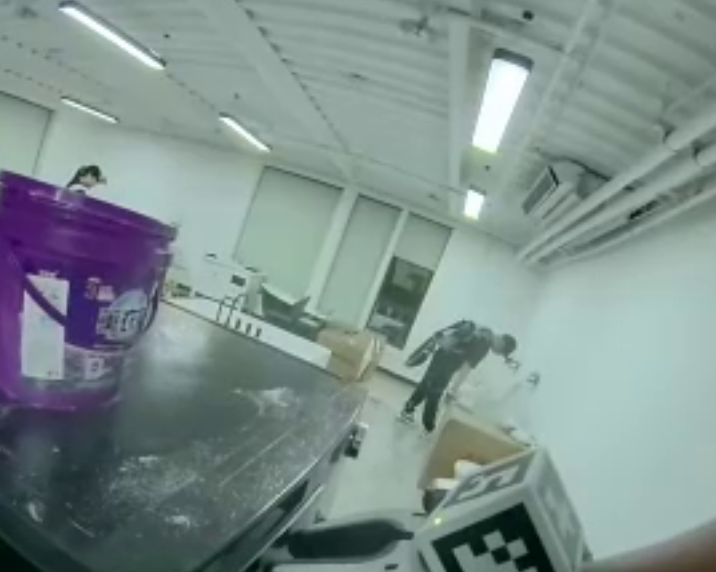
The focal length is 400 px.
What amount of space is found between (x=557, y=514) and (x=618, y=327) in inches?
129.26

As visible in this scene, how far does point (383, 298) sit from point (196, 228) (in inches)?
110.93

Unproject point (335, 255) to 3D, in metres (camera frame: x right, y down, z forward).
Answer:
(-0.308, -0.422, 5.616)

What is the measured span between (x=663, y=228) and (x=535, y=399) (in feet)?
6.980

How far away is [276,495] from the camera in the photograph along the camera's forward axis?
292 millimetres

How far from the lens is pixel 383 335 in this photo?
17.751 feet

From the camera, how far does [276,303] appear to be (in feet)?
18.877

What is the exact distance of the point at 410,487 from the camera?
9.458 ft

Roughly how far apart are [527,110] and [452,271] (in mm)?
2833

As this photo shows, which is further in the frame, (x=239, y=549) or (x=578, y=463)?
(x=578, y=463)

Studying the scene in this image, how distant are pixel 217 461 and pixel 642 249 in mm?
3616

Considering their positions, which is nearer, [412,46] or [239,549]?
[239,549]

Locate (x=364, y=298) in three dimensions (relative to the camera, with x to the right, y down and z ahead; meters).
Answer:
(0.087, 0.156, 5.476)

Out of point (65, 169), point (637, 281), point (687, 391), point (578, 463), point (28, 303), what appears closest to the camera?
point (28, 303)

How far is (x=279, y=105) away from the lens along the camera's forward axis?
4.903 metres

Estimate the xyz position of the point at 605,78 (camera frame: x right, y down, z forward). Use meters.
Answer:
(1.437, -1.326, 2.227)

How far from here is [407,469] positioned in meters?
3.201

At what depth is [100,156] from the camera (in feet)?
19.654

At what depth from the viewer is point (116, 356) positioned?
331mm

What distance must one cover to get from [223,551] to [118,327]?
0.213 metres

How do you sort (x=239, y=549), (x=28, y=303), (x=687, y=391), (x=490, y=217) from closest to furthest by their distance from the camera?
(x=239, y=549) < (x=28, y=303) < (x=687, y=391) < (x=490, y=217)

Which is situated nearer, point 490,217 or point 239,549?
point 239,549

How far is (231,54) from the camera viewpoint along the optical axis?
3966mm
